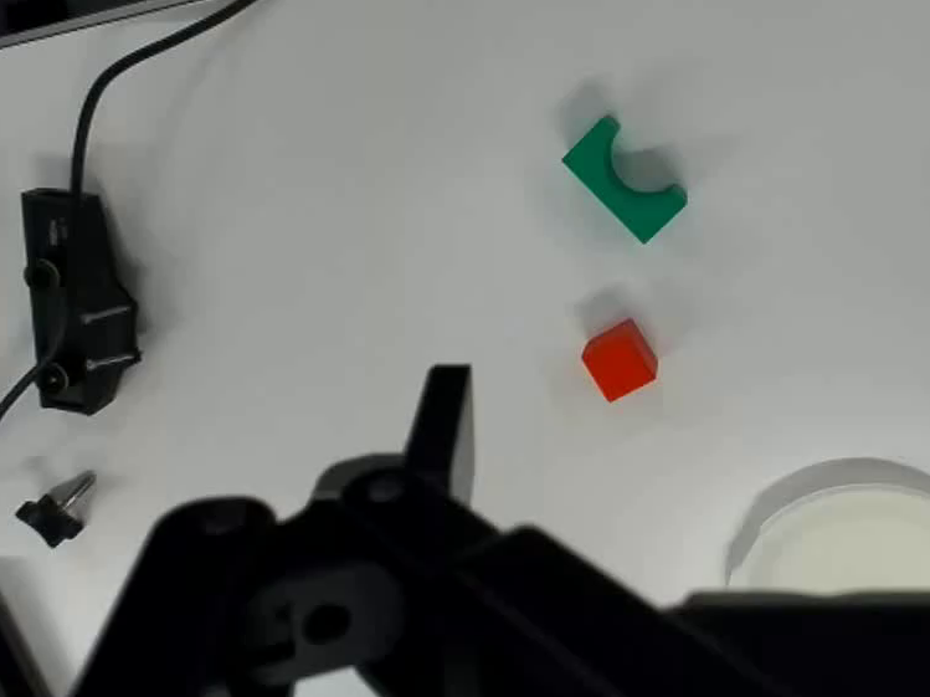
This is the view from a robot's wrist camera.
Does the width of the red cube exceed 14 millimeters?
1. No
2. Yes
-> 2. Yes
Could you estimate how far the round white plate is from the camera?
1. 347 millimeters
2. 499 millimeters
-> 2. 499 millimeters
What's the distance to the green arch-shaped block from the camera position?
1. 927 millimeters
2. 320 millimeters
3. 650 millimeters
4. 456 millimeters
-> 4. 456 millimeters
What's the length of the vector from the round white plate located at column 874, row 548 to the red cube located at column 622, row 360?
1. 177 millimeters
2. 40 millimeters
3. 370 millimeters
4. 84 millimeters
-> 1. 177 millimeters
